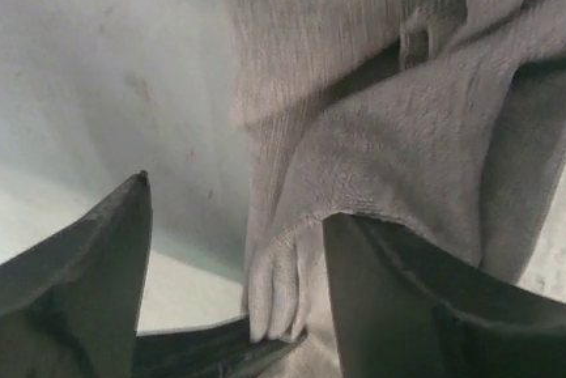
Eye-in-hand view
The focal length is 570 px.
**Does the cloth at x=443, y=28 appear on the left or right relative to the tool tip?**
Right, I think.

